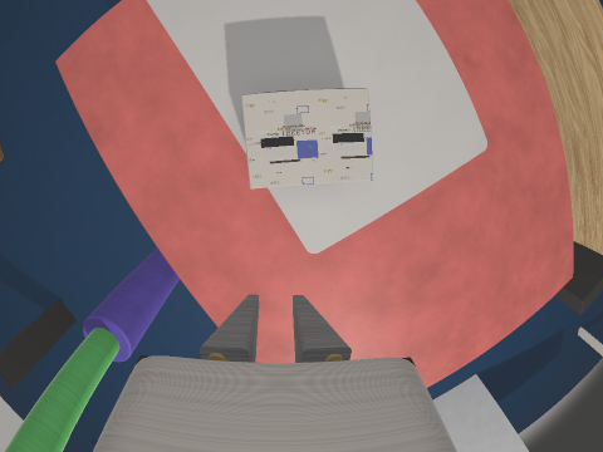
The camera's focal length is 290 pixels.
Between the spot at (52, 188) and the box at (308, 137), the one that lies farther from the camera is the spot at (52, 188).
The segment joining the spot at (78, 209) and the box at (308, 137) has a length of 150.0 cm.
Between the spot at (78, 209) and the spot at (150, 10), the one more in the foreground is the spot at (150, 10).
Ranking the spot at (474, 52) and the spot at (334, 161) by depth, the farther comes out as the spot at (474, 52).
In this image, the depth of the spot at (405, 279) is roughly 35.8 cm.
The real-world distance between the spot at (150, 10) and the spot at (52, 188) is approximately 146.9 cm.
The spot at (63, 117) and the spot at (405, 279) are 162.7 cm apart.
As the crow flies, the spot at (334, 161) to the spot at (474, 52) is 26.8 cm.
